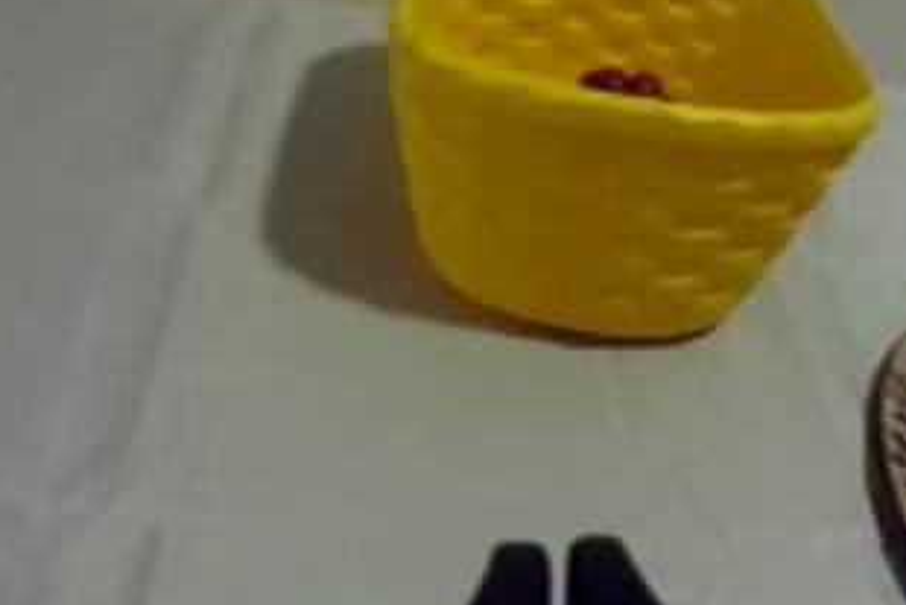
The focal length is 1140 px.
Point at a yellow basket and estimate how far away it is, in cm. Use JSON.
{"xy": [615, 206], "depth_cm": 40.7}
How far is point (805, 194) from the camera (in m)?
0.428
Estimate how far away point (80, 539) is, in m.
0.334
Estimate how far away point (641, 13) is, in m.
0.587
